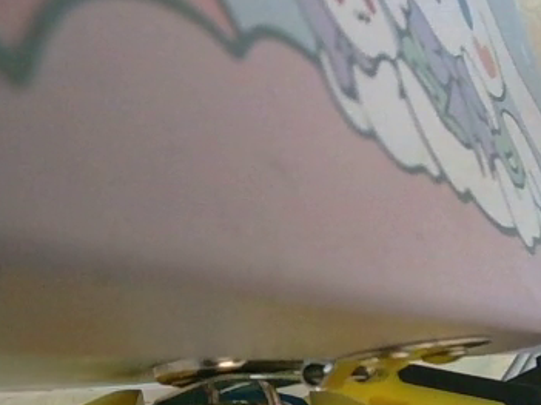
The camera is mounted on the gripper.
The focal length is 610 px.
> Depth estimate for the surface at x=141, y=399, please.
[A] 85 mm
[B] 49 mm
A
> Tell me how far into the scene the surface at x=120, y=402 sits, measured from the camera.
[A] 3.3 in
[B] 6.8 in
A
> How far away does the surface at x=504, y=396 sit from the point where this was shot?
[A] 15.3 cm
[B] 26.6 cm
A
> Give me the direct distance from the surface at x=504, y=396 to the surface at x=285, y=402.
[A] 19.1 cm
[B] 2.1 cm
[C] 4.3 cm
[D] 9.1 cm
D
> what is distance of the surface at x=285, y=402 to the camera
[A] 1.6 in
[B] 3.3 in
B
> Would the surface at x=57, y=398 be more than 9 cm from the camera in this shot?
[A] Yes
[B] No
A
